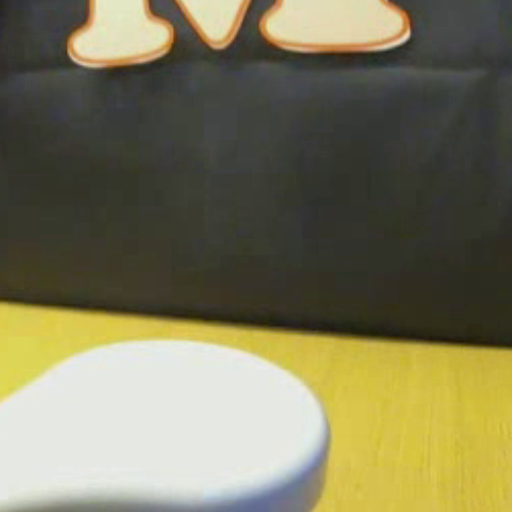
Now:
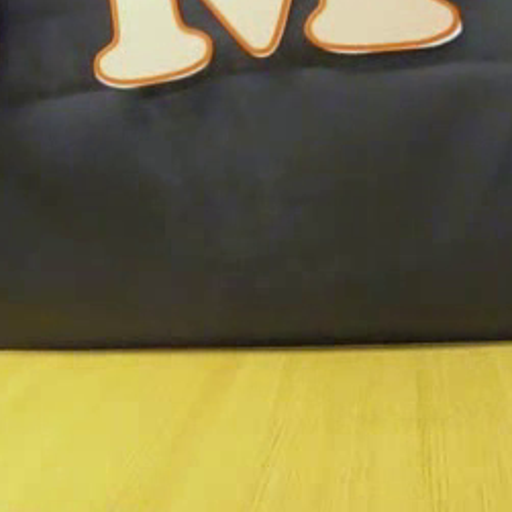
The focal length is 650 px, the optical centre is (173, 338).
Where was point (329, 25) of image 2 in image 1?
[283, 23]
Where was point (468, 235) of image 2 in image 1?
[397, 232]
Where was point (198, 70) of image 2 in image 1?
[159, 55]
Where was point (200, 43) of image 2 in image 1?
[164, 32]
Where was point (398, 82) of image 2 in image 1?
[346, 81]
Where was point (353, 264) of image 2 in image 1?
[285, 248]
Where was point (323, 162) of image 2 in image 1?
[266, 150]
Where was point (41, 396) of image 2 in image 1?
out of view
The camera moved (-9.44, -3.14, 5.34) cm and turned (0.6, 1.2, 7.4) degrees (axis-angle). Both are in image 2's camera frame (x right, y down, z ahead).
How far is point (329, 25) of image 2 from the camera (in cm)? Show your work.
In image 1: (283, 23)
Lens distortion: too large to triangulate
Depth by eye ≈ 55.6 cm
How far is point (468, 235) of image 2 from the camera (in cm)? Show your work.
In image 1: (397, 232)
Lens distortion: too large to triangulate
Depth by eye ≈ 61.7 cm
